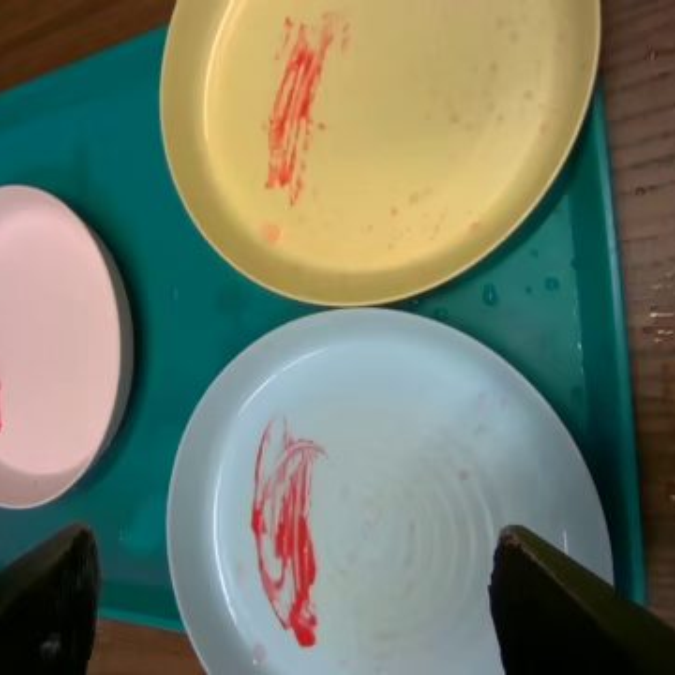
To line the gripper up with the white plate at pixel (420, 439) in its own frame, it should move 5.1 centimetres right and 7.0 centimetres down.
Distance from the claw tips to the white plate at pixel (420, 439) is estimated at 16.1 centimetres.
